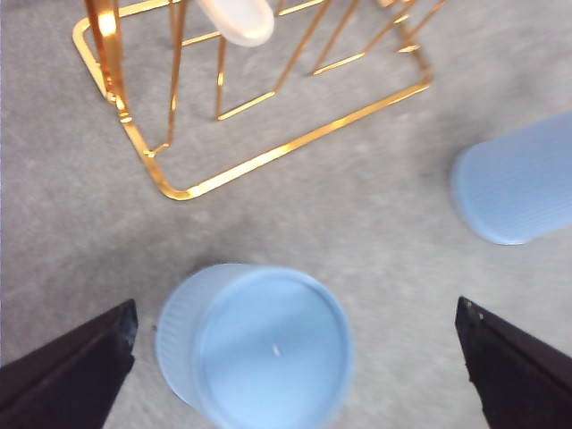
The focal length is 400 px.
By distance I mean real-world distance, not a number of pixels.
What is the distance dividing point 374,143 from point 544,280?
171mm

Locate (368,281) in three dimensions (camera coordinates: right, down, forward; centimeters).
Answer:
(4.8, 4.6, 27.5)

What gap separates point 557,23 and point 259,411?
17.64 inches

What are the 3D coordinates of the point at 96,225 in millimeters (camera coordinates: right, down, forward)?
(-114, 7, 233)

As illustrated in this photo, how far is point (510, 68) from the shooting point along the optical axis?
0.36 meters

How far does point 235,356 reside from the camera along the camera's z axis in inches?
5.31

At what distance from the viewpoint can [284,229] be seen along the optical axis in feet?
0.87

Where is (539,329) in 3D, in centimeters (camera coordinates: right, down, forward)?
(18.0, 8.6, 30.5)

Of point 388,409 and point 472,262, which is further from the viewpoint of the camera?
point 472,262

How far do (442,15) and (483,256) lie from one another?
0.684 ft

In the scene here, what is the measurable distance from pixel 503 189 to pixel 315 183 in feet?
0.42

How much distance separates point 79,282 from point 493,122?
0.33 m

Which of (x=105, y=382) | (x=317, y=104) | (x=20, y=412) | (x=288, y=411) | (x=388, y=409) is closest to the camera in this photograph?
(x=20, y=412)

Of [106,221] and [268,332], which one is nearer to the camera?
[268,332]

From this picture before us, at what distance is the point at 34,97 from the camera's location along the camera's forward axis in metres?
0.24

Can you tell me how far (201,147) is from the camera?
262mm

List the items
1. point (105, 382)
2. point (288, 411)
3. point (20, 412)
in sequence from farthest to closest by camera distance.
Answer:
1. point (288, 411)
2. point (105, 382)
3. point (20, 412)

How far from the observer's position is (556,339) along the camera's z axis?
307mm

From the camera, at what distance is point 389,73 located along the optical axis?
1.052ft

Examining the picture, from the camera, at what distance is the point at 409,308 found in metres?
0.28

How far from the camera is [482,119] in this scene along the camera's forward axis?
33.7 cm

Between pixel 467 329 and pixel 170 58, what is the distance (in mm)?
247
